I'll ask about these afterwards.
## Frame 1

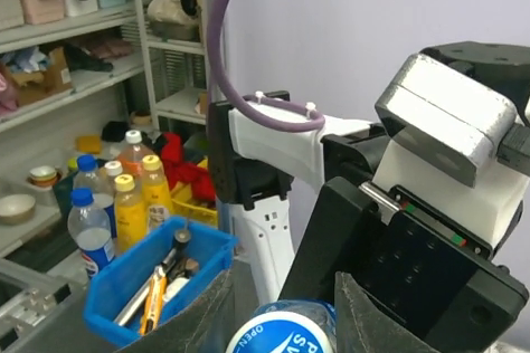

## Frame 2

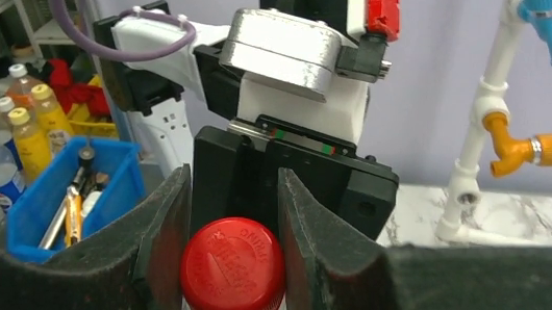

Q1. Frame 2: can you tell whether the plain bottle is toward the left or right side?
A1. left

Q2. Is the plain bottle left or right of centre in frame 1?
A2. left

